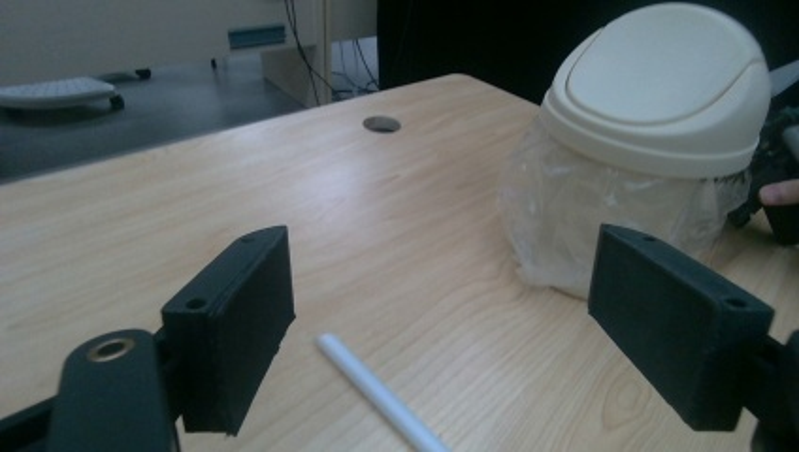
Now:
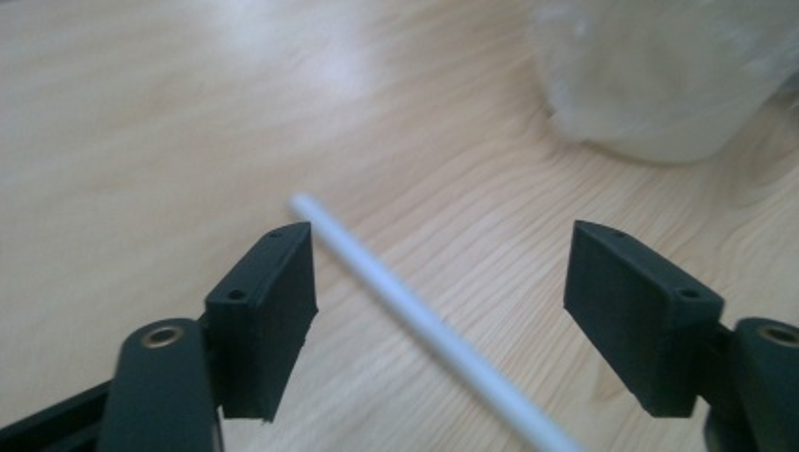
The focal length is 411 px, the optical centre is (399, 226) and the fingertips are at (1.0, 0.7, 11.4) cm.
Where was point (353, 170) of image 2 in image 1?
[366, 310]
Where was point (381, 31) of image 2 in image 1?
[385, 189]
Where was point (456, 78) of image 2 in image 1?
[445, 229]
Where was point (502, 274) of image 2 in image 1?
[483, 396]
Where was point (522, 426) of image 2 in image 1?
out of view
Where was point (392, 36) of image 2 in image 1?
[394, 194]
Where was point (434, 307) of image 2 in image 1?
[431, 426]
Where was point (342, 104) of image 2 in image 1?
[356, 252]
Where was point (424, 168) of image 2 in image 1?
[421, 307]
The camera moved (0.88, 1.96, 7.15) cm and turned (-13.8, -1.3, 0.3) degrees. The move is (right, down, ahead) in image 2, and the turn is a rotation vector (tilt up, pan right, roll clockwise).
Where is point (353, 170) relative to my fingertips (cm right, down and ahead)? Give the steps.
In image 1: (366, 310)
Lens distortion: small
Corrected for the turn = (366, 310) rotated by (13.8, 1.3, -0.3) degrees = (376, 210)
Shift in y = 210 - 170 = 40 px
Pixels from centre = 210 - 226 = -16 px
Depth = (focal length * move down - pixels from centre * move ahead) / shift = (411 * 1.96 - (-16) * 7.15) / 40 = (805.56 - (-114.4)) / 40 = 919.96 / 40 = 23.0 cm
Right of the camera = (x - centre x) * depth / focal length = (353 - 399) * 23.0 / 411 = -2.6 cm
Down from the camera = (y - centre y) * depth / focal length = (170 - 226) * 23.0 / 411 = -3.1 cm
Offset = (right, down, depth) - fingertips = (-2.6, -3.1, 23.0) - (1.0, 0.7, 11.4) = (-3.6, -3.8, 11.6) cm
Between the fingers? no
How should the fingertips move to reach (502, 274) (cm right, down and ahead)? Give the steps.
In image 1: (483, 396)
Lens distortion: small, but there's too little parallax to triangulate reliably
Estimated depth ≈ 20.1 cm
Right of the camera = (x - centre x) * depth / focal length = (502 - 399) * 20.1 / 411 = 5.0 cm
Down from the camera = (y - centre y) * depth / focal length = (274 - 226) * 20.1 / 411 = 2.3 cm
Offset = (right, down, depth) - fingertips = (5.0, 2.3, 20.1) - (1.0, 0.7, 11.4) = (4.0, 1.6, 8.7) cm
Between the fingers? no
